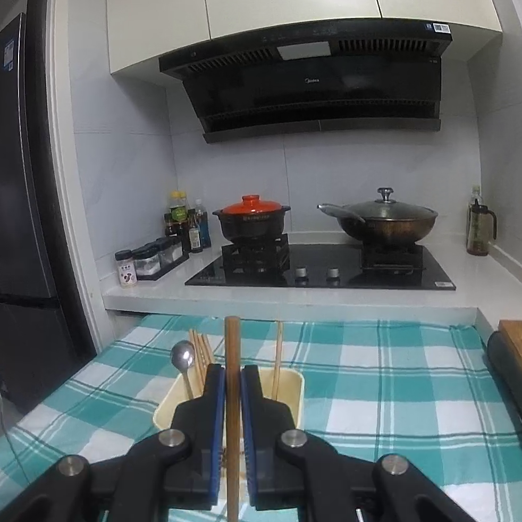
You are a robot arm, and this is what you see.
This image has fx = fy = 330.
(1) Could a parallel gripper set to 42 centimetres close around the red-lidded pot? Return a boolean.
Solution: true
(2) depth of the red-lidded pot
(Unit: centimeters)
Solution: 95.1 centimetres
(3) How far does the stove at pixel (269, 262) lie from the point of view of this shot (centimeters)?
Solution: 98.5 centimetres
